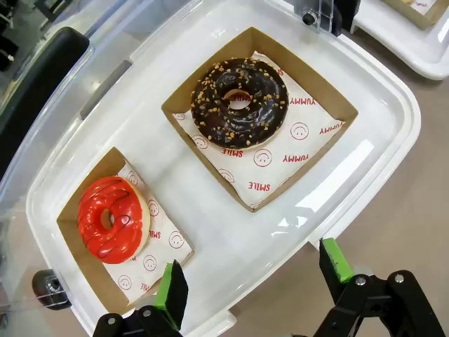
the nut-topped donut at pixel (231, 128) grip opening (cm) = 9.4
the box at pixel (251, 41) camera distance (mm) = 254
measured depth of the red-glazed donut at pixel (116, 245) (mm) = 225
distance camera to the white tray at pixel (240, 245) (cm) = 22.6
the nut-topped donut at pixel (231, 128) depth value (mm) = 230
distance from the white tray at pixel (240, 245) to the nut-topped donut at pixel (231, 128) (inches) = 4.2
